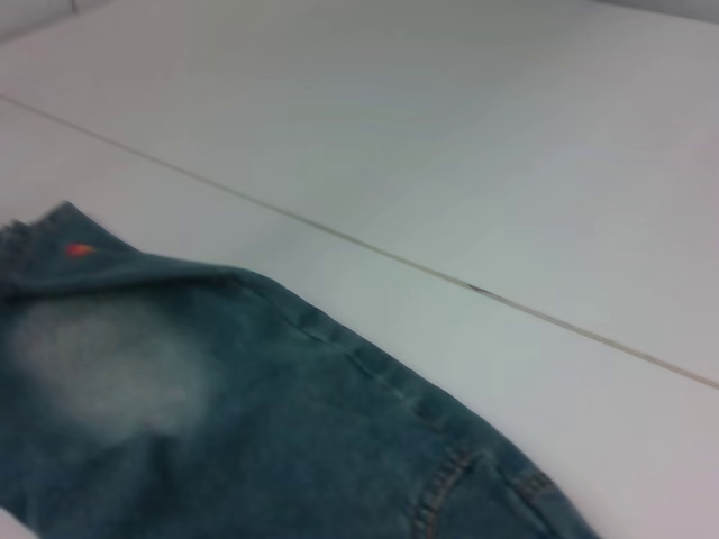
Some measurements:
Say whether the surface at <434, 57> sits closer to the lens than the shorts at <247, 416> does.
no
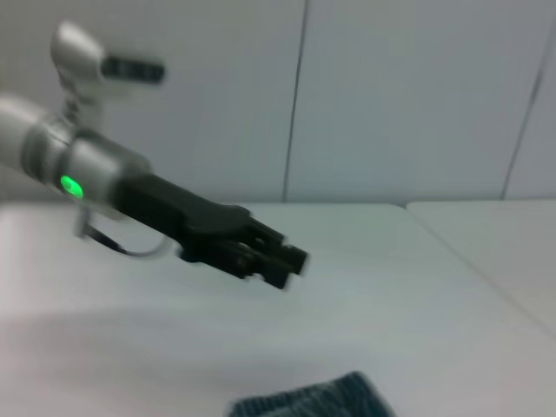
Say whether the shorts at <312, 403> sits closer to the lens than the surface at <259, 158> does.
yes
